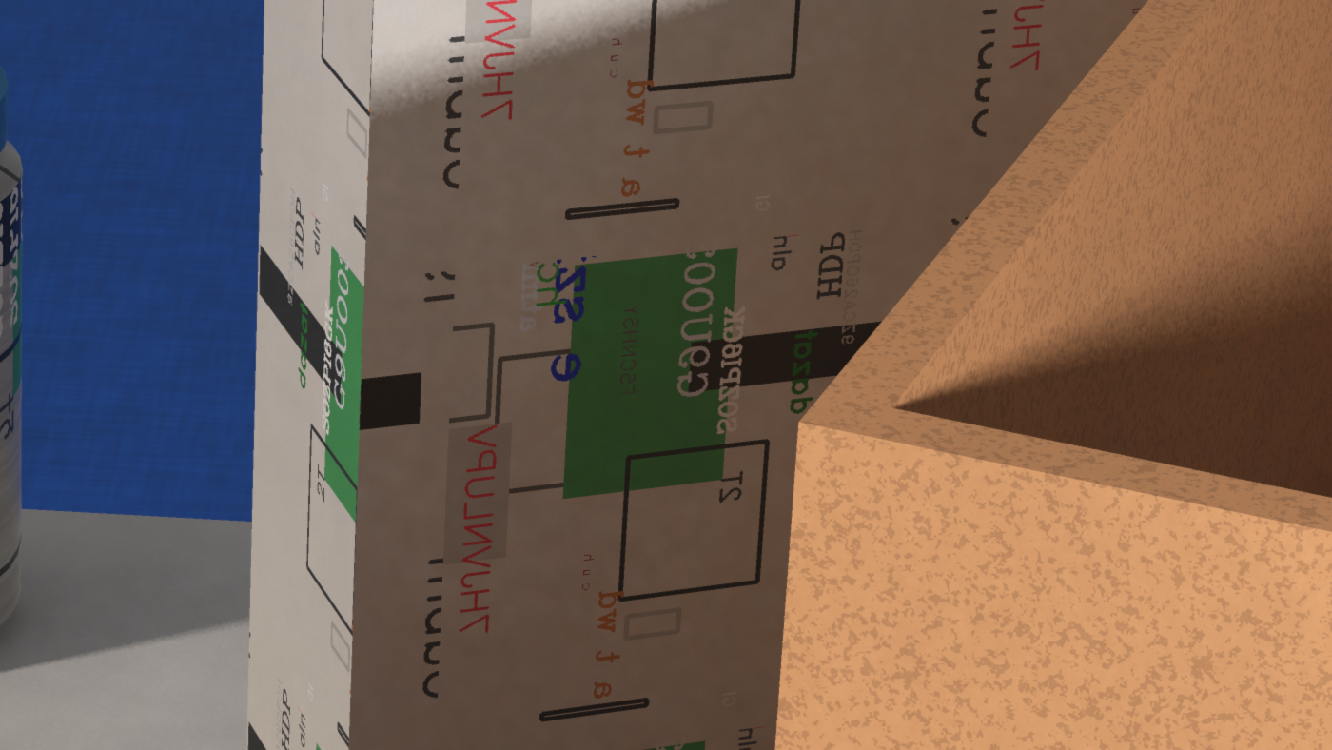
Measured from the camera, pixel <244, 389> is 274 cm away.
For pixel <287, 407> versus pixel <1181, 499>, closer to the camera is pixel <1181, 499>.
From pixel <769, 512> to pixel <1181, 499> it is 27 cm.
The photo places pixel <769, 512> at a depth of 92 cm.
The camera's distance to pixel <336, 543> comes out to 91 cm.
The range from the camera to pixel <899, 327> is 70 cm.
